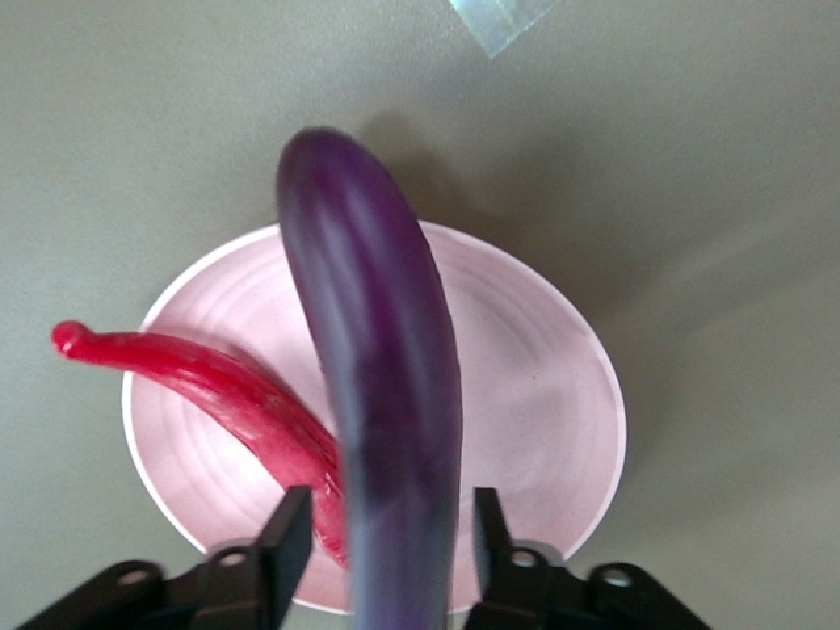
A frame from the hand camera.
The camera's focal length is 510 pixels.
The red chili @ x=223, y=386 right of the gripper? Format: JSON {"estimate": false}
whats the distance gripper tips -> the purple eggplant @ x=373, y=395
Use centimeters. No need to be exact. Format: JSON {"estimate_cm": 6}
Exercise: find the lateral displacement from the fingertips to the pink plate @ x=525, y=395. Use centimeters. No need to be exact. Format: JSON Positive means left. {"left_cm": -5}
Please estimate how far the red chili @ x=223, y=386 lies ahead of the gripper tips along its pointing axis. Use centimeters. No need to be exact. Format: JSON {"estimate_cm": 3}
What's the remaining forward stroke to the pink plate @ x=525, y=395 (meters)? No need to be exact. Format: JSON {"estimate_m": 0.04}
